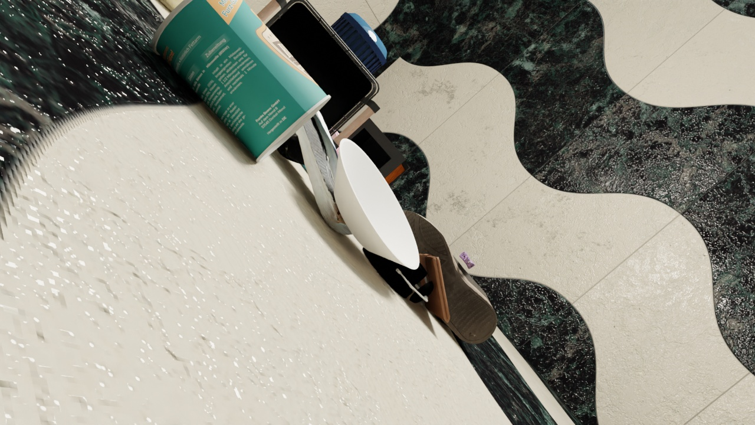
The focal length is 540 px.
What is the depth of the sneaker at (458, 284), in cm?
87.4
